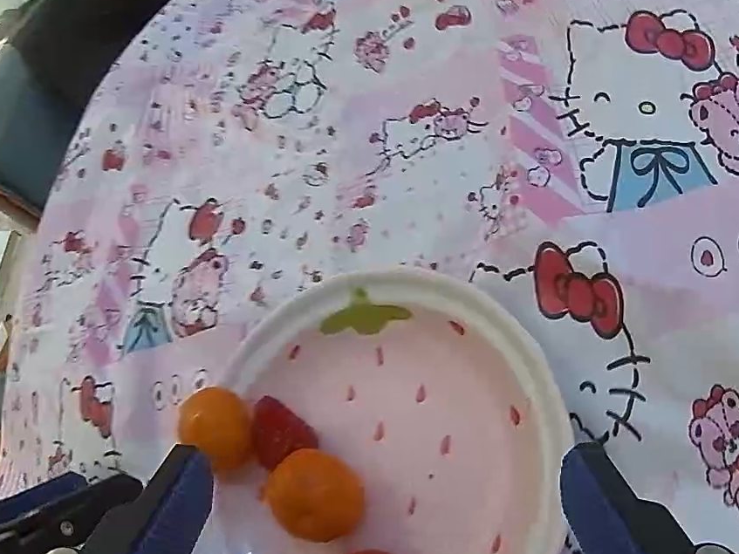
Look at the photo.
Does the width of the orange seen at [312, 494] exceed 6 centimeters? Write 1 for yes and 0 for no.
0
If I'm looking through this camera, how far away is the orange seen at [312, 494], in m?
around 0.222 meters
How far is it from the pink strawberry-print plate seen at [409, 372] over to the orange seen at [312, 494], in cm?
around 7.7 centimeters
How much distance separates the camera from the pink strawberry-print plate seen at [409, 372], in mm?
around 262 millimeters
